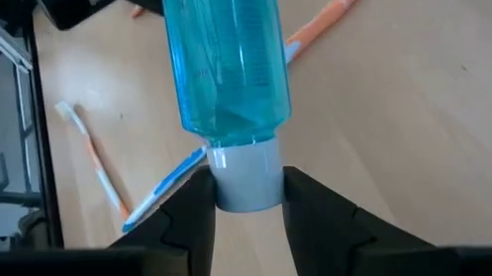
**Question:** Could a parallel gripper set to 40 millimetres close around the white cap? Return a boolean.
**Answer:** True

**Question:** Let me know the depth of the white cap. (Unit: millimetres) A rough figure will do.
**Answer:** 89 millimetres

